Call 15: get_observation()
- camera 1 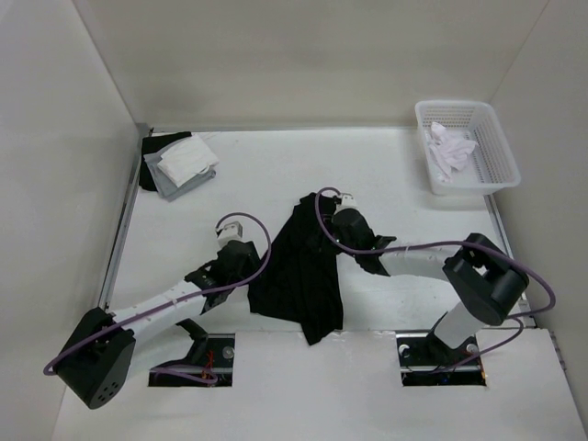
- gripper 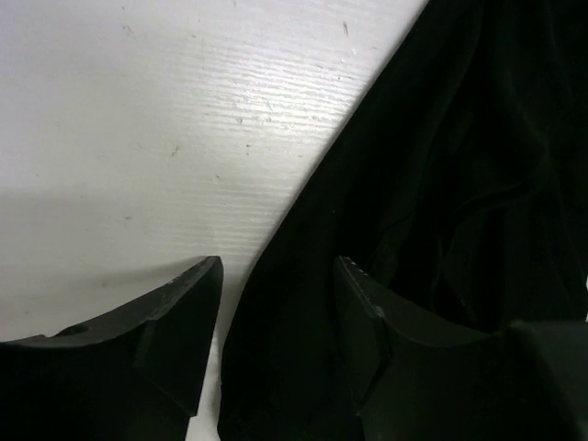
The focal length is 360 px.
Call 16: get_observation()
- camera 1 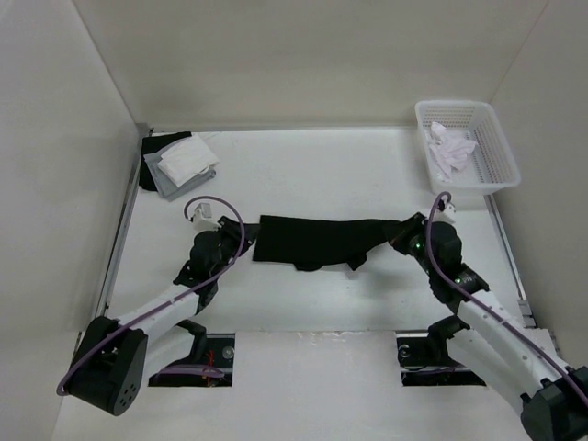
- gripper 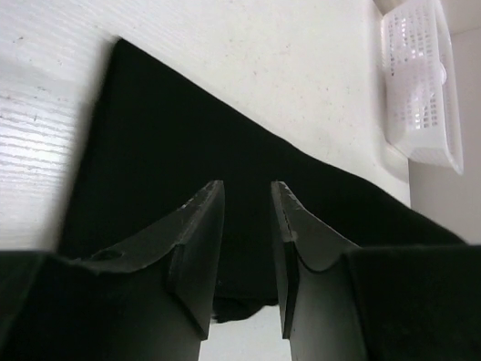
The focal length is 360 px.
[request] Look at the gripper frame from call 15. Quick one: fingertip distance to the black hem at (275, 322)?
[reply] The fingertips are 31 mm from the black hem at (275, 322).
